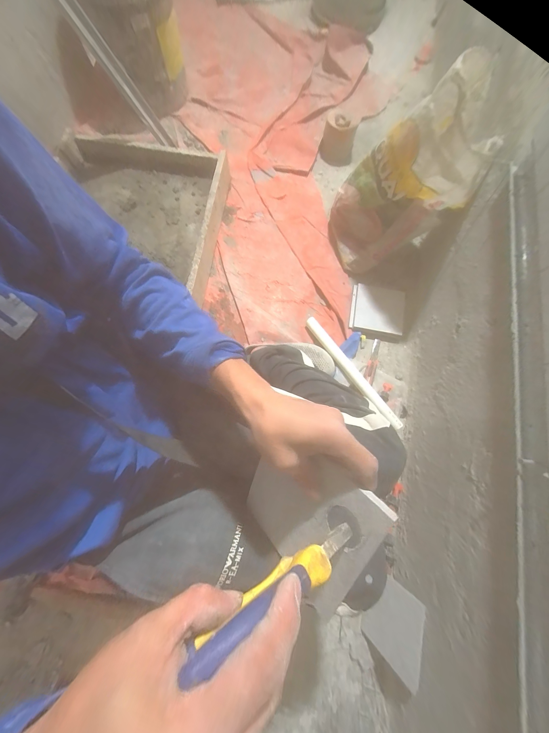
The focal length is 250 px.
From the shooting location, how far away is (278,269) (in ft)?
2.767

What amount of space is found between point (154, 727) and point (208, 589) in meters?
0.058

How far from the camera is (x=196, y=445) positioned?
1.108 feet

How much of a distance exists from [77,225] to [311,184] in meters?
0.977

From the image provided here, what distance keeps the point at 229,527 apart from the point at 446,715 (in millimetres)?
545

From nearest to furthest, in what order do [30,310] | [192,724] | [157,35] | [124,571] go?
[192,724], [30,310], [124,571], [157,35]

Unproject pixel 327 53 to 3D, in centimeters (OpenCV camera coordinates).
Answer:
(24.7, -144.7, 115.1)

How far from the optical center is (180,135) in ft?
3.120

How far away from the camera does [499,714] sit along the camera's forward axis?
339mm

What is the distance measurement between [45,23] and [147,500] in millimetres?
1399

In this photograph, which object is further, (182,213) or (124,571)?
(182,213)

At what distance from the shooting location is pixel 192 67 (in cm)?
106.4

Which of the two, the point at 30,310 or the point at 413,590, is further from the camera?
the point at 413,590

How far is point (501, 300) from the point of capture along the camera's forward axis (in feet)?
1.521

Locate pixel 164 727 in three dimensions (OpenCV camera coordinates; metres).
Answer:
(-0.046, 0.151, 0.104)

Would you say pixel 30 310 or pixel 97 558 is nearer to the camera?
pixel 30 310

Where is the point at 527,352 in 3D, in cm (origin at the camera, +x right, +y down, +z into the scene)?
(39.7, -2.1, 39.1)

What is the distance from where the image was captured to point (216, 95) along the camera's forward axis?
1.028m

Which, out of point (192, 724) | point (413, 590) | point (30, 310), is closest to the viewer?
point (192, 724)

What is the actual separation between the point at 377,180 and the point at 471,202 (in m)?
0.229

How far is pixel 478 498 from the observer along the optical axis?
17.22 inches

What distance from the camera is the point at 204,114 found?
100.8cm

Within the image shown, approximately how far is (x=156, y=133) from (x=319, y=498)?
120.3 cm
